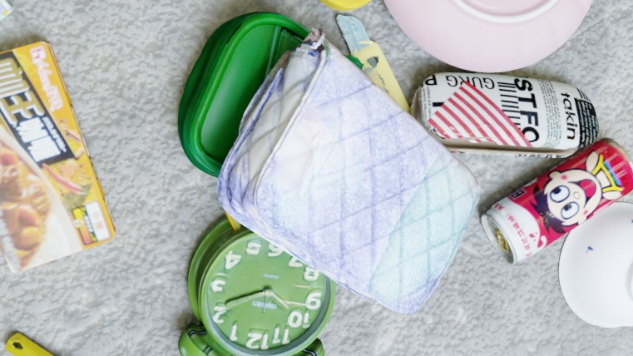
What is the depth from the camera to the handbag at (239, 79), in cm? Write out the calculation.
Edges: (286, 16), (192, 164)
Physical size parallel to the image plane ≈ 13.3 cm
Apparent size = sqrt((286 - 192)^2 + (164 - 16)^2) = 175 px
Focal length ≈ 760 px
Depth = focal length * physical size / apparent size = 760 * 13.3 / 175 = 57.8 cm
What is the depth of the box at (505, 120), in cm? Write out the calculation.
Edges: (412, 109), (597, 119)
Physical size parallel to the image plane ≈ 15.8 cm
Apparent size = sqrt((597 - 412)^2 + (119 - 109)^2) = 185 px
Depth = focal length * physical size / apparent size = 760 * 15.8 / 185 = 64.9 cm
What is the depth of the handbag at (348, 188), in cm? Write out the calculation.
Edges: (247, 106), (457, 246)
Physical size parallel to the image plane ≈ 18.3 cm
Apparent size = sqrt((457 - 247)^2 + (246 - 106)^2) = 252 px
Depth = focal length * physical size / apparent size = 760 * 18.3 / 252 = 55.2 cm
